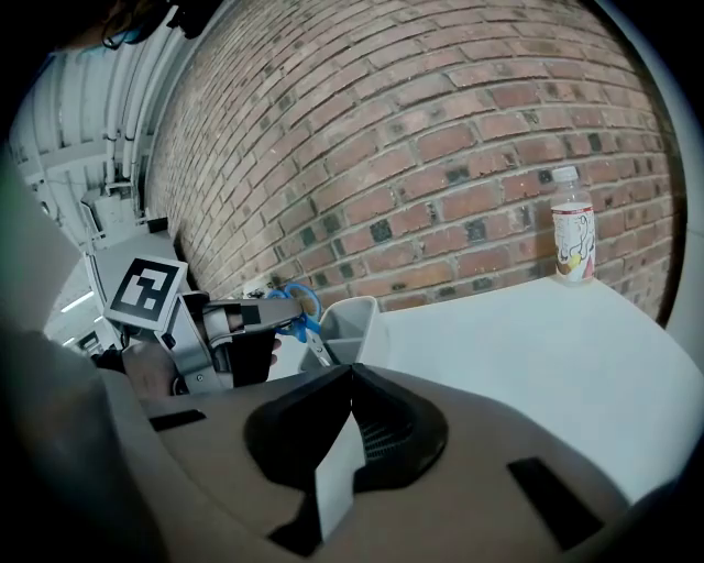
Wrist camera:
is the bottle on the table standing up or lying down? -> standing upright
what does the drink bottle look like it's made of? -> clear plastic
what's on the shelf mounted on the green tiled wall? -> no green tiles, the wall is reddish brick
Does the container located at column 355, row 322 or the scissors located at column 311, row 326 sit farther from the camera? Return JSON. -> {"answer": "container"}
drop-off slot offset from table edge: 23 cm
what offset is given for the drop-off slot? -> 23 cm
